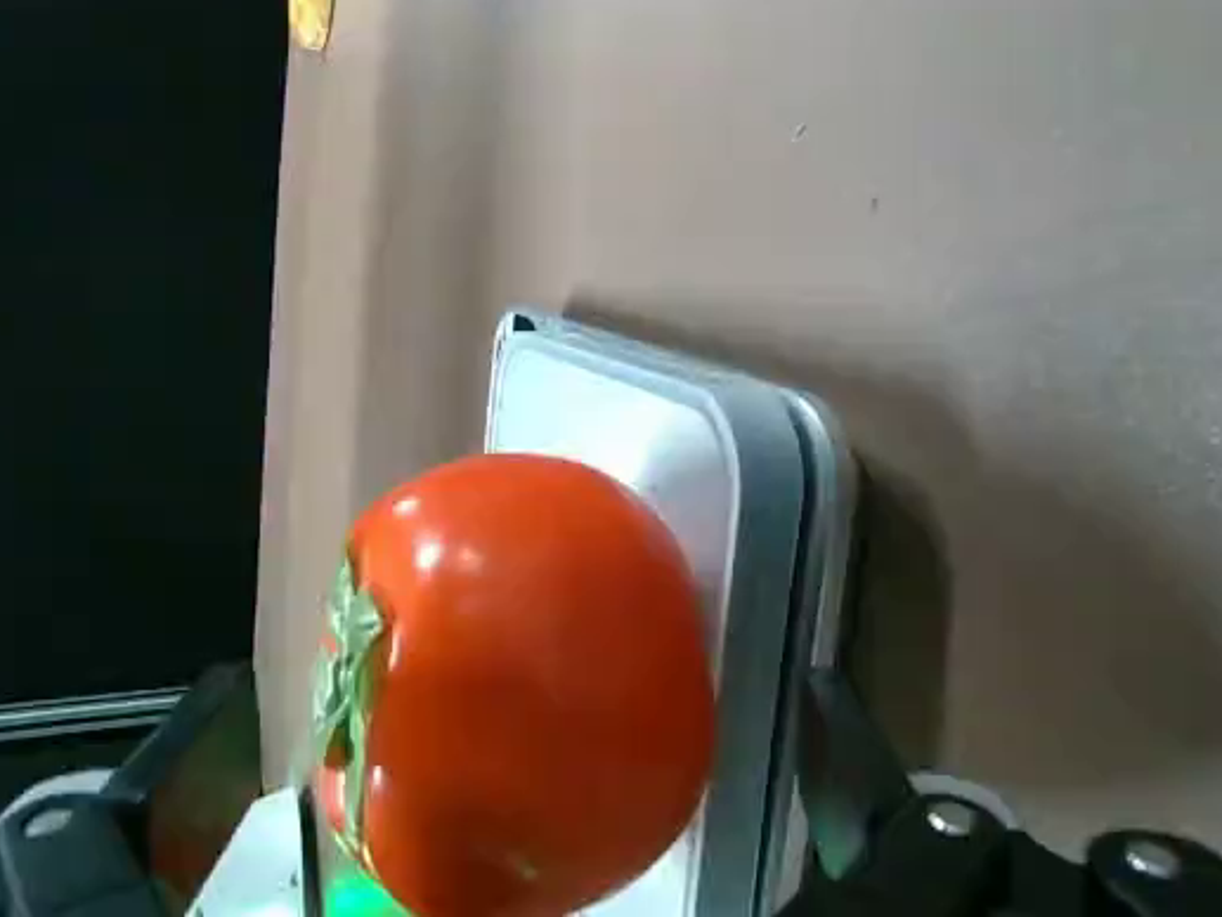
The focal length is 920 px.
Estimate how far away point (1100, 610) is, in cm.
14.0
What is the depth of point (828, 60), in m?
0.20
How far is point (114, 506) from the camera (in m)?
1.21
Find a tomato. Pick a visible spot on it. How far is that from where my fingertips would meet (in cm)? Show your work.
Where the fingertips would meet: at (534, 674), depth ≈ 15.6 cm
Tomato: at (525, 762), depth ≈ 13.6 cm
Ahead = object depth − fingertip depth = 13.6 − 15.6 = -2.0 cm
Right of the fingertips ≈ 0.0 cm
Down from the fingertips ≈ 0.6 cm
Total distance = √(ahead² + right² + down²) = √((-2.0)² + 0.0² + 0.6²) = 2.1 cm
